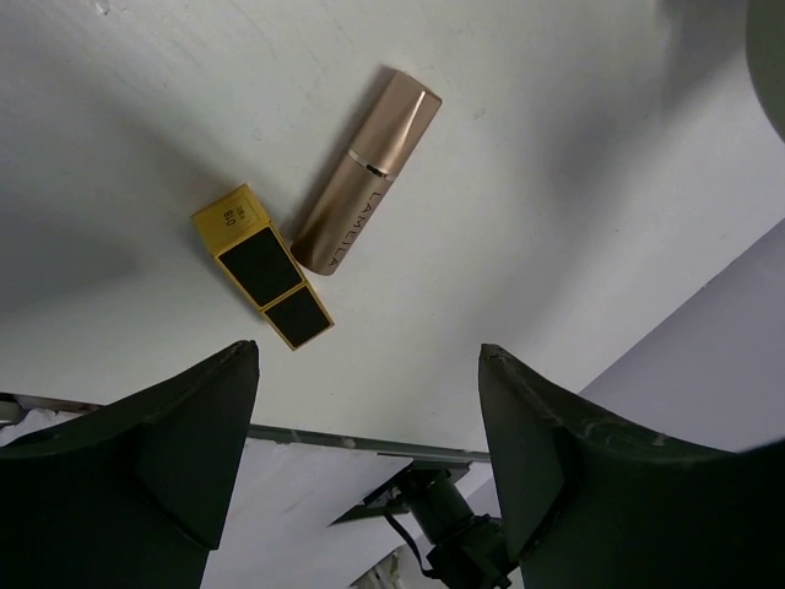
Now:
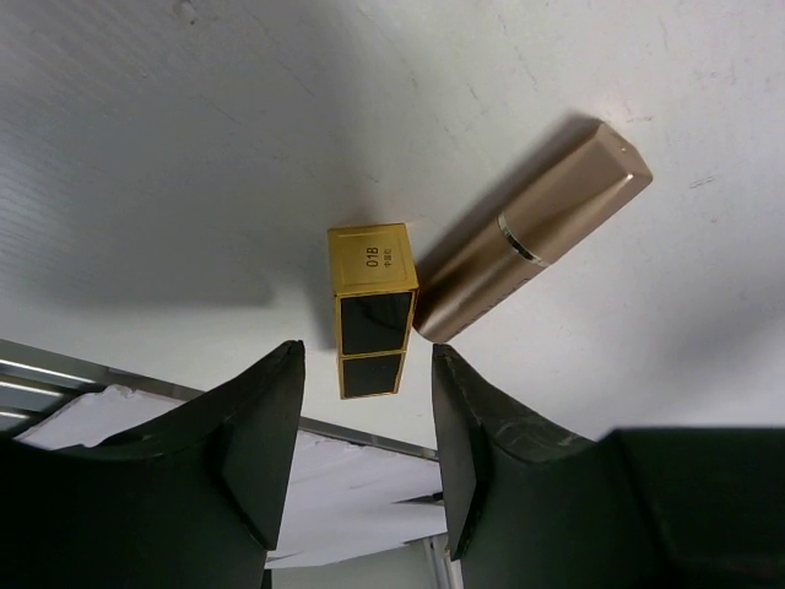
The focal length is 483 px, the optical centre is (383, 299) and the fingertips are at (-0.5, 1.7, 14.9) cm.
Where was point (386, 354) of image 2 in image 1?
[294, 291]
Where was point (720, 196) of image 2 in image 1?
[495, 125]
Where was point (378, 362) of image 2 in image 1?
[294, 303]
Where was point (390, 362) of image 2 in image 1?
[304, 298]
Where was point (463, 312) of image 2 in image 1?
[335, 237]
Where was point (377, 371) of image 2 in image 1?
[300, 311]
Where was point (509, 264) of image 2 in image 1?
[361, 181]
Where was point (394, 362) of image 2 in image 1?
[307, 297]
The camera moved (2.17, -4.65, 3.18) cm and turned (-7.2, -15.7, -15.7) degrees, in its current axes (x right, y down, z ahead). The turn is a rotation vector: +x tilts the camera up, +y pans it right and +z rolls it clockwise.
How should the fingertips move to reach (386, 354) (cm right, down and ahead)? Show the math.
Match in image 1: (294, 291)
Lens distortion: small
Without the rotation = (294, 291) rotated by (7.2, 15.7, 15.7) degrees = (440, 225)
Parallax in y = 225 - 354 = -129 px
Pixels from centre = 225 - 299 = -74 px
Depth = (focal length × move down - pixels from centre × move ahead) / parallax = (483 × (-4.65) - (-74) × 3.18) / (-129) = (-2245.95 - (-235.32)) / (-129) = -2010.63 / (-129) = 15.6 cm
Right of the camera = (x - centre x) × depth / focal length = (386 - 383) × 15.6 / 483 = 0.1 cm
Down from the camera = (y - centre y) × depth / focal length = (354 - 299) × 15.6 / 483 = 1.8 cm
Offset = (right, down, depth) - fingertips = (0.1, 1.8, 15.6) - (-0.5, 1.7, 14.9) = (0.6, 0.1, 0.7) cm
If I closed now, would that point be between the fingertips? yes
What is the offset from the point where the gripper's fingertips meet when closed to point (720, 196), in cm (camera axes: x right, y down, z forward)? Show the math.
Match in image 1: (495, 125)
Lens distortion: small
Without the rotation = (495, 125) rotated by (7.2, 15.7, 15.7) degrees = (721, 90)
Parallax in y = 90 - 196 = -106 px
Pixels from centre = 90 - 299 = -209 px
Depth = (focal length × move down - pixels from centre × move ahead) / parallax = (483 × (-4.65) - (-209) × 3.18) / (-106) = (-2245.95 - (-664.62)) / (-106) = -1581.33 / (-106) = 14.9 cm
Right of the camera ≈ 10.6 cm
Down from the camera ≈ -3.2 cm
Offset = (right, down, depth) - fingertips = (10.6, -3.2, 14.9) - (-0.5, 1.7, 14.9) = (11.1, -4.9, 0.0) cm
If I closed now, would that point be between the fingertips? no
